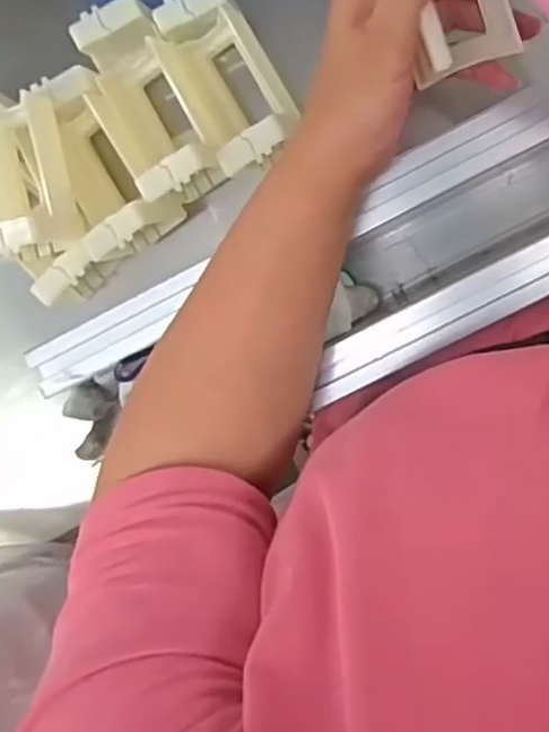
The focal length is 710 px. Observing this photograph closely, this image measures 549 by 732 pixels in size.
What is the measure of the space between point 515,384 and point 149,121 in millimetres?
337

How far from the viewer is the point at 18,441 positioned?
74.7 centimetres

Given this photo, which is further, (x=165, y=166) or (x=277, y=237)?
(x=165, y=166)

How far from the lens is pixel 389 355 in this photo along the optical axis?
381 millimetres

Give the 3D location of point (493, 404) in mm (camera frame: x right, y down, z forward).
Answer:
(84, 14, 271)

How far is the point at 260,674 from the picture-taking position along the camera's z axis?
0.742 feet

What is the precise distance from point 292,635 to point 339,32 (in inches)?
8.90

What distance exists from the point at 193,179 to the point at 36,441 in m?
0.38

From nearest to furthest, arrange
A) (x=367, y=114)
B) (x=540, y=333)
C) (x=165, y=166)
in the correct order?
1. (x=367, y=114)
2. (x=540, y=333)
3. (x=165, y=166)

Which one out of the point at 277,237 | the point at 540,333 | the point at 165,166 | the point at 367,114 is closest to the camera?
the point at 367,114

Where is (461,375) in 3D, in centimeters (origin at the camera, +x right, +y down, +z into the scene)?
(7.8, 0.4, 29.3)

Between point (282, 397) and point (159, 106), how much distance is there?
28.3cm

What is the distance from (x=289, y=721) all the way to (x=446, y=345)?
0.22 m

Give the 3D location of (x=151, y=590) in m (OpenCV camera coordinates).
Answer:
(-0.040, 0.075, 0.271)

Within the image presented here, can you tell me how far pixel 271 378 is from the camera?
0.33 meters

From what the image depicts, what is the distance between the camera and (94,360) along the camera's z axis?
16.49 inches

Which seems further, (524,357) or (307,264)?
(307,264)

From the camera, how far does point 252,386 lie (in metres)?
0.33

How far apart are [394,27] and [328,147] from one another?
57 mm

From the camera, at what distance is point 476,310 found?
0.38 m

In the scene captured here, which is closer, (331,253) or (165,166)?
(331,253)

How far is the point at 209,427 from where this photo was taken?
0.33 m

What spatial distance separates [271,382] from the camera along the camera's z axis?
334 millimetres
